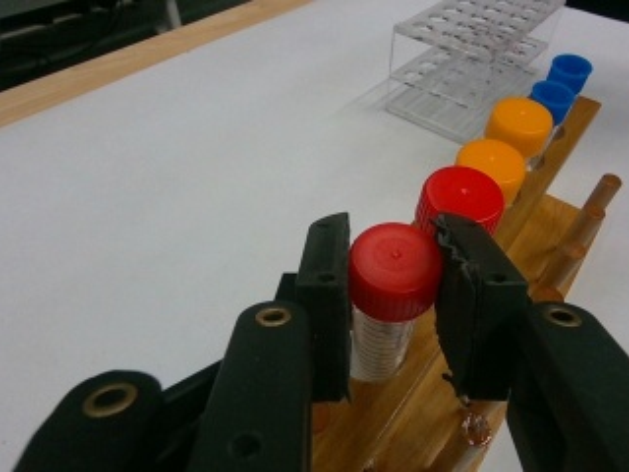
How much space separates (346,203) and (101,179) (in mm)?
176

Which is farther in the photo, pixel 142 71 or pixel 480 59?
pixel 142 71

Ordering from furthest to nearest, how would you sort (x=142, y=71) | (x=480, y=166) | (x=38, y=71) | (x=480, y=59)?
(x=38, y=71), (x=142, y=71), (x=480, y=59), (x=480, y=166)

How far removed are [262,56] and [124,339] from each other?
0.319 metres

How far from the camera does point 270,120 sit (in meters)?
0.362

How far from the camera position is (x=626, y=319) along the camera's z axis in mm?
225

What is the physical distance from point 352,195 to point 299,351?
24.2cm

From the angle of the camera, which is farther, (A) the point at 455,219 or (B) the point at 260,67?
(B) the point at 260,67

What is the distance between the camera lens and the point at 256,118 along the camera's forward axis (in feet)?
1.193

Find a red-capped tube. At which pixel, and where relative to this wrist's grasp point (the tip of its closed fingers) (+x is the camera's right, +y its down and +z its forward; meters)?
(392,268), offset (-0.004, -0.001, -0.025)

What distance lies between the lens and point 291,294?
0.275 ft

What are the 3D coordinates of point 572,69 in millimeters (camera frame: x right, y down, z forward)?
(110, -71, 172)

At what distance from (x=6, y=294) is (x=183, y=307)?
0.101 m

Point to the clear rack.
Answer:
[474,48]

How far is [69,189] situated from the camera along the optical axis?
310mm

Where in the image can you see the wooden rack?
(567, 209)

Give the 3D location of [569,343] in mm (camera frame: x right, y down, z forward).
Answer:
(38, 16, 61)

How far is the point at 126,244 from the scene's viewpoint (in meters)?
0.275

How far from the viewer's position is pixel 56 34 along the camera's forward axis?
1892 millimetres

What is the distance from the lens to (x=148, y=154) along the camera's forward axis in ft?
1.101
